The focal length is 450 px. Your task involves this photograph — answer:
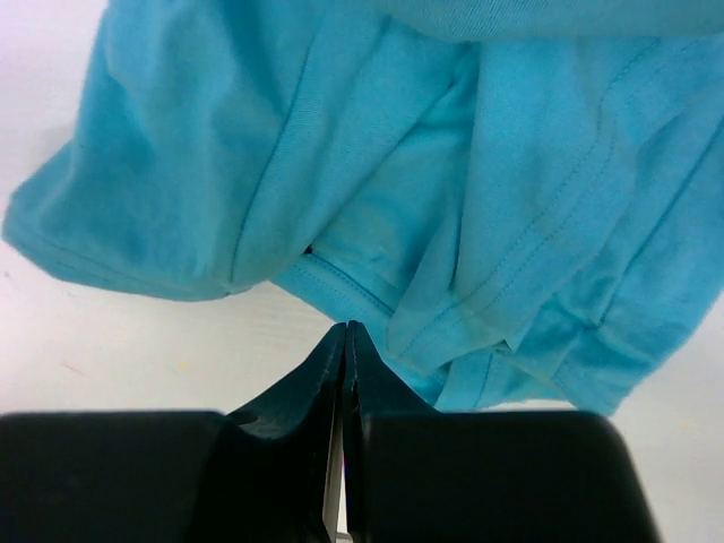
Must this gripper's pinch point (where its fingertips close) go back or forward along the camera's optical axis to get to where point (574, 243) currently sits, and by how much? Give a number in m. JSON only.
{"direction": "back", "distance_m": 0.021}

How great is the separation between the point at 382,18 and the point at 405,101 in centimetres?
2.2

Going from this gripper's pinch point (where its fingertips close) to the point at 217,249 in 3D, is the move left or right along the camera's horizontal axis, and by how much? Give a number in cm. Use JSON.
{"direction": "left", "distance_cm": 4.4}

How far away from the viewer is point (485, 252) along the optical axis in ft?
0.45

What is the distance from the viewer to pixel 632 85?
119mm

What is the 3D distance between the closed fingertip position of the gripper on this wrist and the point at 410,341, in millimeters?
34

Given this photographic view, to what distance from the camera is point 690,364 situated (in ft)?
0.58

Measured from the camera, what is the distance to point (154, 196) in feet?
0.51

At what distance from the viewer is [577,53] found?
0.353 ft

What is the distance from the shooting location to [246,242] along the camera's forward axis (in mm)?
151

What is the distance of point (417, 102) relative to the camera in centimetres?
13.0

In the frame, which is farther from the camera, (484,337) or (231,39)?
(484,337)

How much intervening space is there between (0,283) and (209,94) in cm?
18.5

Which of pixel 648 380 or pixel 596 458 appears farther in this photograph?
pixel 648 380

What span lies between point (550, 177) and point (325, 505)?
99 millimetres

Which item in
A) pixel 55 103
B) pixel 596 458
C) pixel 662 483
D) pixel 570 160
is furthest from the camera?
pixel 662 483

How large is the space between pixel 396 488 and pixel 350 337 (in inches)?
3.90

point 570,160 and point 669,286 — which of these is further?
point 669,286

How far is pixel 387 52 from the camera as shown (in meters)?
0.12

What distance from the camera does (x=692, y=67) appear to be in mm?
116

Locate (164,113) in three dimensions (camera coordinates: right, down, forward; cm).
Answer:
(-6.1, -4.9, 13.5)

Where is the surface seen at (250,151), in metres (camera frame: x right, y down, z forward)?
(-0.035, -0.039, 0.139)

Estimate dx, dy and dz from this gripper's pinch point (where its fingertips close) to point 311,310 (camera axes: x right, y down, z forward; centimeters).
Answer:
(-1.8, -0.3, 5.0)

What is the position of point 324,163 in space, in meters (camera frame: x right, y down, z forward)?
(-0.013, -0.035, 0.141)

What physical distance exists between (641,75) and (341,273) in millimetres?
117

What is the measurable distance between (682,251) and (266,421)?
0.15 metres

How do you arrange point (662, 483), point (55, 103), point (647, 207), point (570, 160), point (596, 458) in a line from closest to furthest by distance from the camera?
point (596, 458)
point (570, 160)
point (647, 207)
point (55, 103)
point (662, 483)
